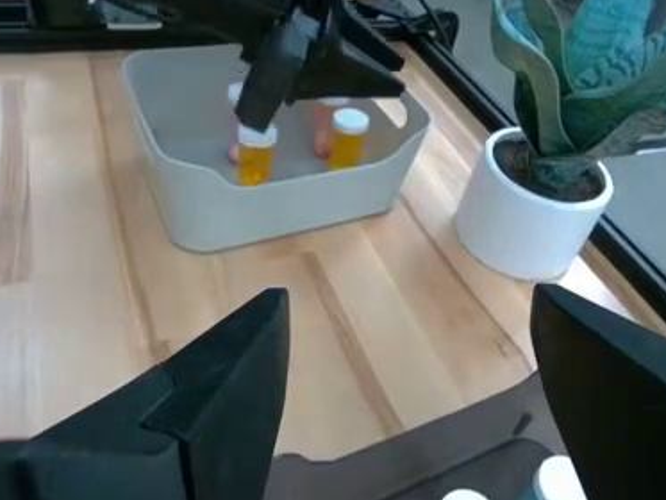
| the white cap at (x=559, y=495) in-plane gripper correction | Right: 0.07 m, then down: 0.14 m |
| the white-capped amber bottle at (x=254, y=156) lateral offset from the fingertips | Left: 0.09 m |
| the white-capped amber bottle at (x=254, y=156) ahead of fingertips along the tool axis | 0.29 m |
| the white cap at (x=559, y=495) ahead of fingertips along the tool axis | 0.09 m |
